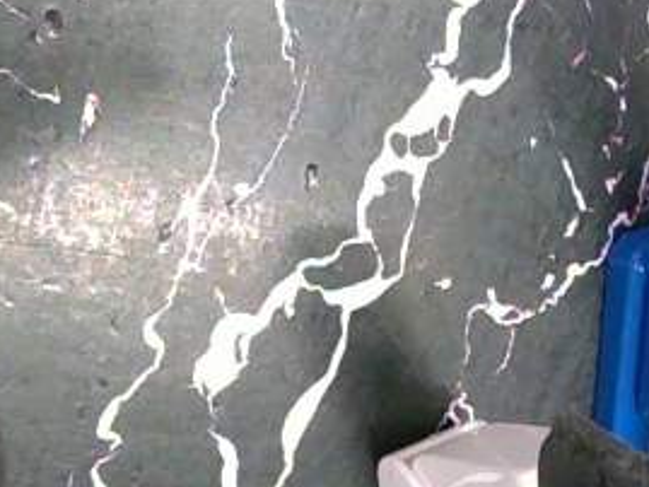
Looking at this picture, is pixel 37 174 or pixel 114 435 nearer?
pixel 37 174

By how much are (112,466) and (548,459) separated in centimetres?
11.9

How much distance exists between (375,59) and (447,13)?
19 mm

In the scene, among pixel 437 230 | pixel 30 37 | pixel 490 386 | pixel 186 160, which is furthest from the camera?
pixel 490 386

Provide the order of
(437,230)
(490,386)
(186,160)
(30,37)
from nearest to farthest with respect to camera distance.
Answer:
(30,37), (186,160), (437,230), (490,386)

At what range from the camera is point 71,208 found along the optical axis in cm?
20.5

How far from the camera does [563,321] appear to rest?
10.90 inches

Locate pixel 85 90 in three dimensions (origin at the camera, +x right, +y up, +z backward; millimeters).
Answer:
(-45, 29, -198)

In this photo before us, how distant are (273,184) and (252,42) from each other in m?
0.031

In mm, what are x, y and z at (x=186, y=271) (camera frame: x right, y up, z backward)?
(-29, -6, -221)

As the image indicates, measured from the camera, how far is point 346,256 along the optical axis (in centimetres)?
23.8

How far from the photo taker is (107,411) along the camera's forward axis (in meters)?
0.223

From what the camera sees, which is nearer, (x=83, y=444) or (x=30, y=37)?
(x=30, y=37)

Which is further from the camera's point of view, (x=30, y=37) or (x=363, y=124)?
(x=363, y=124)

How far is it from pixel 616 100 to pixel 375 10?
7.3 cm

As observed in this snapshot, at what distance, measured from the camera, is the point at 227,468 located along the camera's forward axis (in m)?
0.244

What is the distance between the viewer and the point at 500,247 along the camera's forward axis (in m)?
0.258

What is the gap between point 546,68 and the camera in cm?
24.6

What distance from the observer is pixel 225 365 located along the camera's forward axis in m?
0.234

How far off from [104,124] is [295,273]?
0.056 meters

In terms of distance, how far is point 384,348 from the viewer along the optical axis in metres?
0.253

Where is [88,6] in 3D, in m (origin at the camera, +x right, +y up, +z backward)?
(-0.044, 0.043, -0.193)
